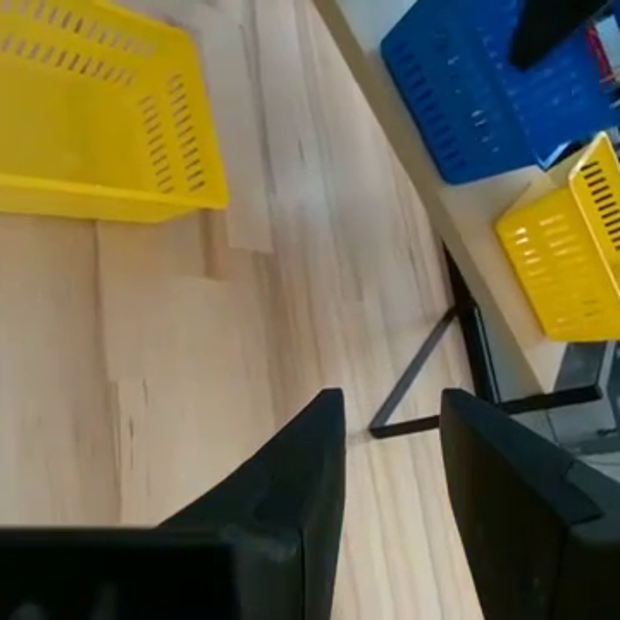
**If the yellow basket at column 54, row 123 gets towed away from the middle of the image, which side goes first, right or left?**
left

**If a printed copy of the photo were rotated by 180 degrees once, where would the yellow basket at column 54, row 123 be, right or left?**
right

